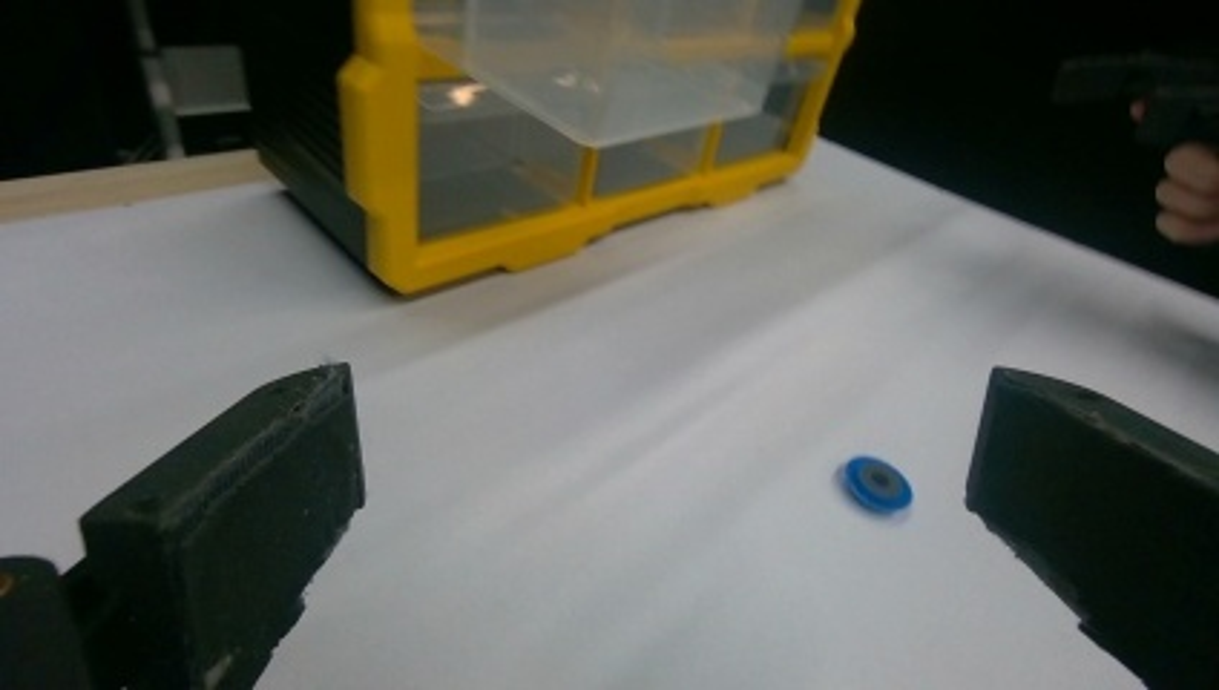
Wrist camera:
Operator: What's the depth of the small blue disc in this frame?
Robot: ~26.3cm
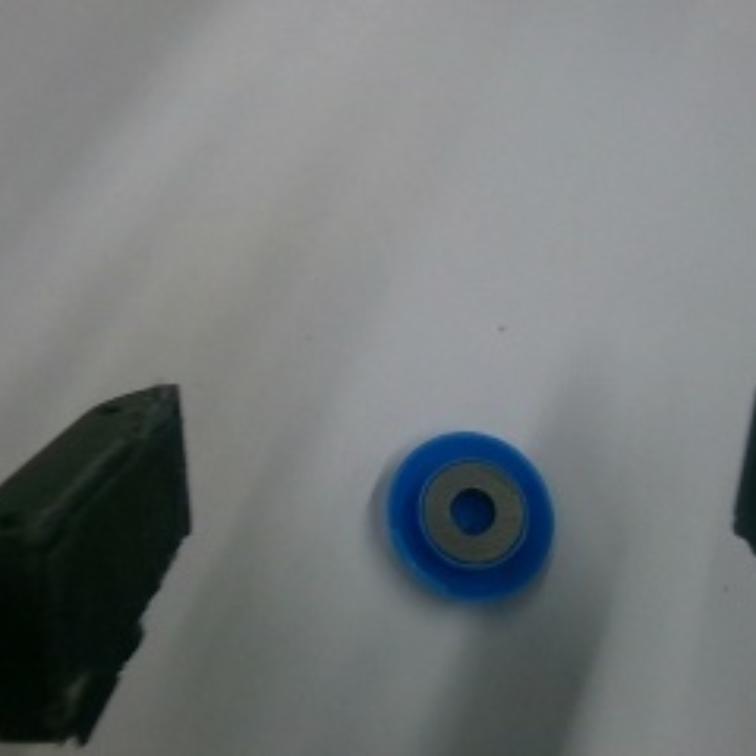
Operator: What's the depth of the small blue wheel in this frame?
Robot: ~12.1cm
